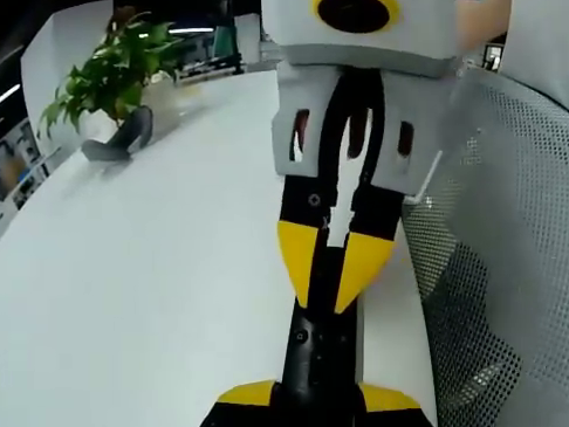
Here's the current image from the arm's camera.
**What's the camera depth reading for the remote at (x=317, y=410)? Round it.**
8 cm

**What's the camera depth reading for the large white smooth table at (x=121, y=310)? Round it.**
16 cm

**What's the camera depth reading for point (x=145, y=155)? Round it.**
42 cm

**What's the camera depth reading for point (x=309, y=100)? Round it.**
11 cm

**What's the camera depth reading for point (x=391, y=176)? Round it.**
10 cm

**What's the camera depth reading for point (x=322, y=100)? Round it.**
11 cm

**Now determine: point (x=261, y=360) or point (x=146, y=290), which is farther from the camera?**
Point (x=146, y=290)

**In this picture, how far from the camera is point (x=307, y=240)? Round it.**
12 cm

